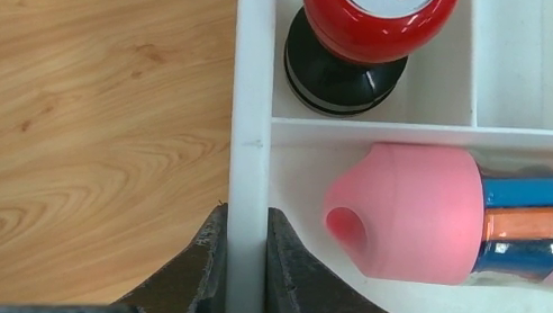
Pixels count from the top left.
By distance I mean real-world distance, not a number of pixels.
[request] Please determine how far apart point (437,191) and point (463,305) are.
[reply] Approximately 6.3 centimetres.
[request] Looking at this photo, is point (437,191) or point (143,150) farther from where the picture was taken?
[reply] Point (143,150).
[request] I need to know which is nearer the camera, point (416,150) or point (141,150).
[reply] Point (416,150).
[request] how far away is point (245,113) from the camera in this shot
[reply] Approximately 11.5 centimetres.
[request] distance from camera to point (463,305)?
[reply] Approximately 17.2 centimetres.
